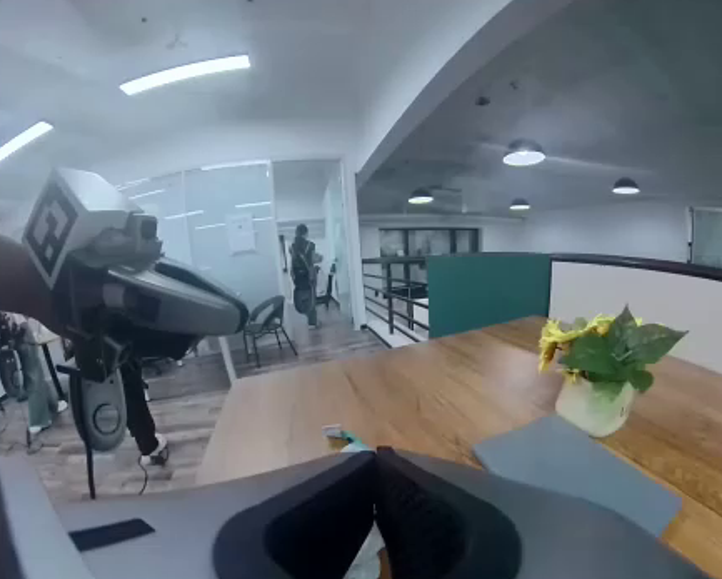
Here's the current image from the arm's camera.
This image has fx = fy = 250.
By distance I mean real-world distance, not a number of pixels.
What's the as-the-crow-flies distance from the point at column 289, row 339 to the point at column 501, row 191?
554.6cm

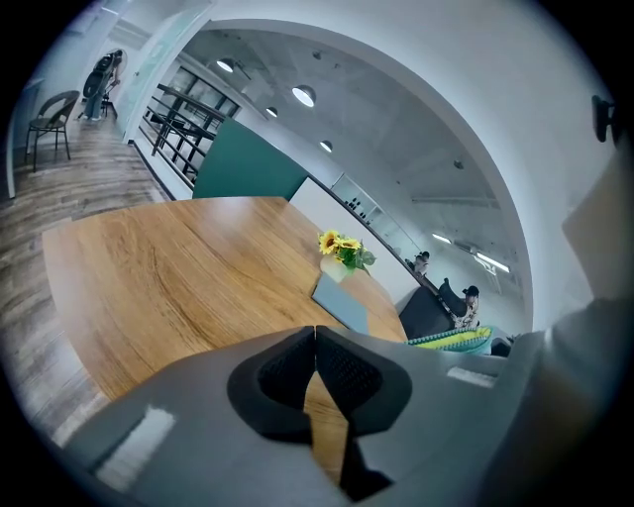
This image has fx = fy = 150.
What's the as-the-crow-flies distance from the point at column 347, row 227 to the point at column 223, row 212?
71.4cm

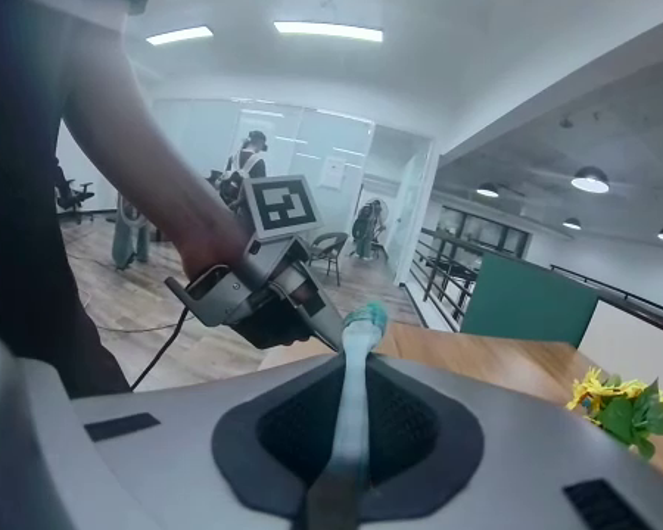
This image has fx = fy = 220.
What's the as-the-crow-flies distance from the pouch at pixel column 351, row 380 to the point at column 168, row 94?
467.8cm

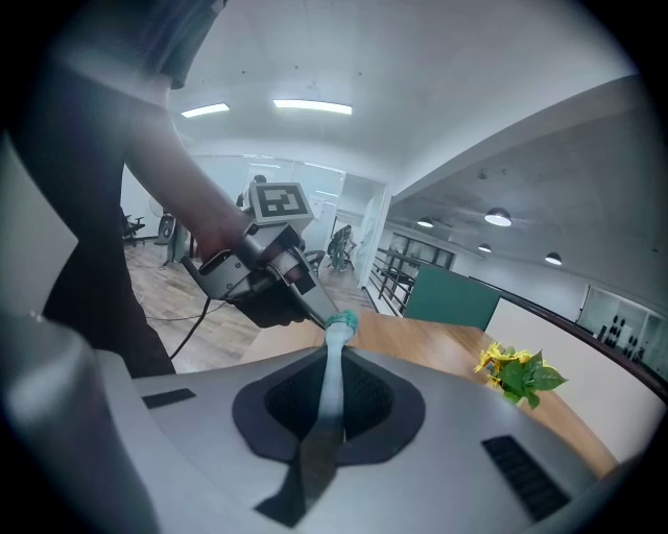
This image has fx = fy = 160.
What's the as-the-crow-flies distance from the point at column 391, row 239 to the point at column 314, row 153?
358.3cm

